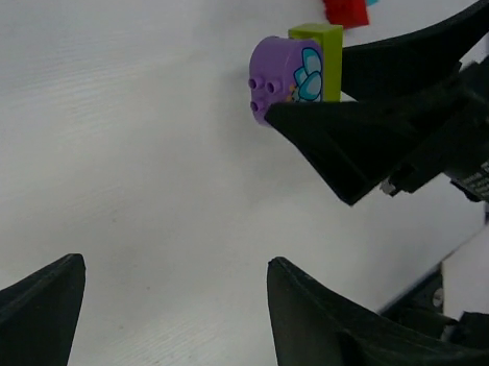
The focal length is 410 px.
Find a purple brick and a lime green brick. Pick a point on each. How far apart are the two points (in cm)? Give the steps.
Purple brick: at (286, 65), depth ~ 25.1 cm
Lime green brick: at (327, 34), depth ~ 26.0 cm
Difference across the image ~ 3.7 cm
Depth difference = 26.0 - 25.1 = 0.9 cm
Total distance = sqrt(difference across the image**2 + depth difference**2) = sqrt(3.7**2 + 0.9**2) = 3.8 cm
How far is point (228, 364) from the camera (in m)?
0.414
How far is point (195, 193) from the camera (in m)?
0.356
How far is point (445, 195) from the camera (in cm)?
58.1
